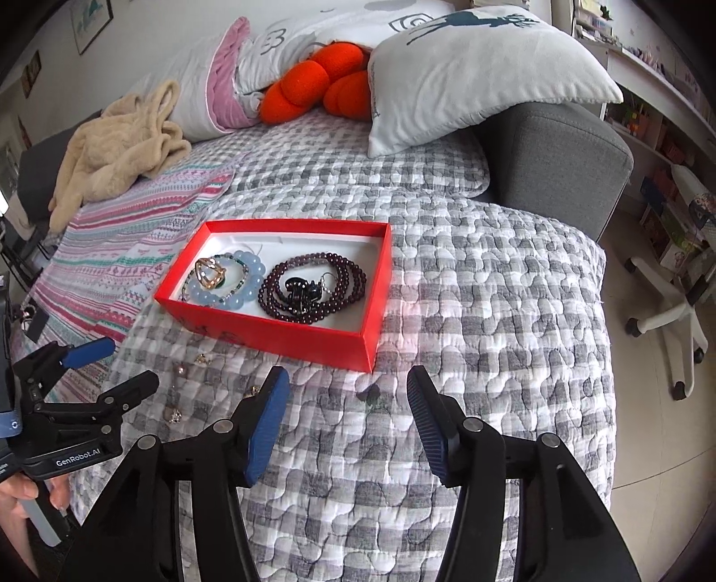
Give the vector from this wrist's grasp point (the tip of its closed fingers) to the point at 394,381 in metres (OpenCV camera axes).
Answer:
(0.030, 0.019, 0.057)

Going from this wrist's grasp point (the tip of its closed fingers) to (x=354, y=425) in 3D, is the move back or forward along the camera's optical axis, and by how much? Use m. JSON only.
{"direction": "forward", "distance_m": 0.041}

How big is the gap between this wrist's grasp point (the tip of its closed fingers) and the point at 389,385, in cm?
6.4

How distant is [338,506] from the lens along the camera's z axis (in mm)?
137

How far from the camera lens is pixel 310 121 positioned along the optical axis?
59.3 cm

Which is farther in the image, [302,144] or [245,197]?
[302,144]

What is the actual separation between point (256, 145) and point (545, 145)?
571 mm

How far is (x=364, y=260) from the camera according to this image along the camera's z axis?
0.199m

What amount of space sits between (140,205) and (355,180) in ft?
1.929

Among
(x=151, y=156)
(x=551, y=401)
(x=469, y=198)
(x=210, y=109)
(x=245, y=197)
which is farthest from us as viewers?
(x=210, y=109)

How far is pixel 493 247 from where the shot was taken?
242 mm

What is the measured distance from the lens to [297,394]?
18.9cm

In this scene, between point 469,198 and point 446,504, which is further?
point 469,198

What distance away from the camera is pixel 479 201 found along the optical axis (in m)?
0.330

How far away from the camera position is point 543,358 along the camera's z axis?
0.567 feet

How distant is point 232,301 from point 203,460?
0.146m

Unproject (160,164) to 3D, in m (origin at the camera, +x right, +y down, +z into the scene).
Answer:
(-0.552, -0.403, 0.583)

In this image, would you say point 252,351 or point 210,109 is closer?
point 252,351

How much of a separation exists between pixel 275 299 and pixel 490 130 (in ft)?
1.331

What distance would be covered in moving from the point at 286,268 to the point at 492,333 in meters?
0.168

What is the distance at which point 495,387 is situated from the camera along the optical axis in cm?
17.0

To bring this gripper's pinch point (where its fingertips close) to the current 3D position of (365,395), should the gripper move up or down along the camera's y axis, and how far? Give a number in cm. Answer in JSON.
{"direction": "down", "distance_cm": 2.8}

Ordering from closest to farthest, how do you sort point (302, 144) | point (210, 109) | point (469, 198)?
point (469, 198) < point (302, 144) < point (210, 109)

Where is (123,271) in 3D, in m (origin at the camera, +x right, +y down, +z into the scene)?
(-0.443, -0.061, 0.398)

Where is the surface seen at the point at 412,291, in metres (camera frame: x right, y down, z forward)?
(0.053, -0.010, 0.228)

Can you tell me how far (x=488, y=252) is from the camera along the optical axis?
24.1 centimetres

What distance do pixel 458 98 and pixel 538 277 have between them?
250mm
